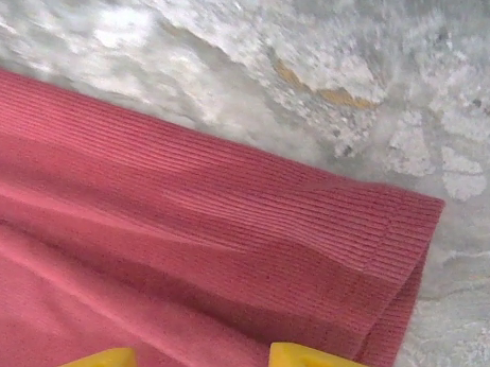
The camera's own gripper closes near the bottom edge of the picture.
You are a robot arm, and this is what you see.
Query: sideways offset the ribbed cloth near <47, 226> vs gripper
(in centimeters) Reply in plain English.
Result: For the fingers to line up with the ribbed cloth near <47, 226>, the hand should shift 6.0 cm left.
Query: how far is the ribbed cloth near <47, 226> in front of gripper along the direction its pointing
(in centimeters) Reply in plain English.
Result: The ribbed cloth near <47, 226> lies ahead of the gripper tips, along the gripper axis, by 7.5 cm.
